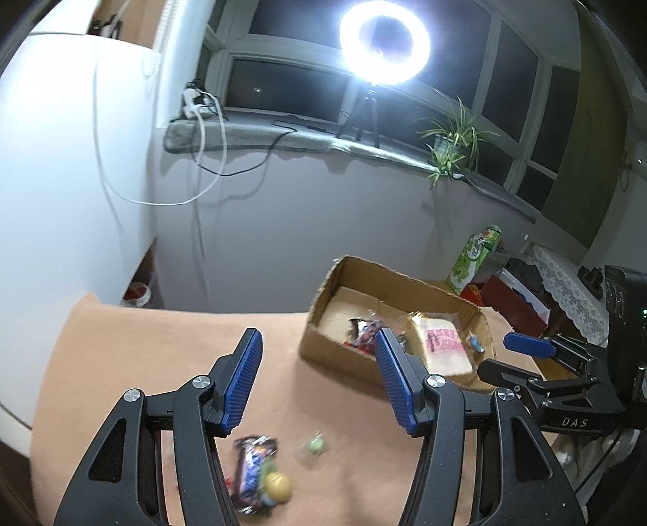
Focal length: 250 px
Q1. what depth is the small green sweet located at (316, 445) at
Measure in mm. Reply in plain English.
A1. Measured from the camera, the small green sweet located at (316, 445) is 202 mm away.

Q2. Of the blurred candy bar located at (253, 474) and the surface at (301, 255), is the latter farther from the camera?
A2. Yes.

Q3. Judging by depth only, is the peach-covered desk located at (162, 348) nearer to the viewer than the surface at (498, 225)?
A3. Yes.

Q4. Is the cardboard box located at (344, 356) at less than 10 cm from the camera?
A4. No.

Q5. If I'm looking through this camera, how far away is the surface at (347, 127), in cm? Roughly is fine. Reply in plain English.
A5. The range from the camera to the surface at (347, 127) is 63 cm.

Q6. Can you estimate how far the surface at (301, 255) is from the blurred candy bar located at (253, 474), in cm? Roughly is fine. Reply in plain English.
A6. The vector from the blurred candy bar located at (253, 474) to the surface at (301, 255) has a length of 65 cm.

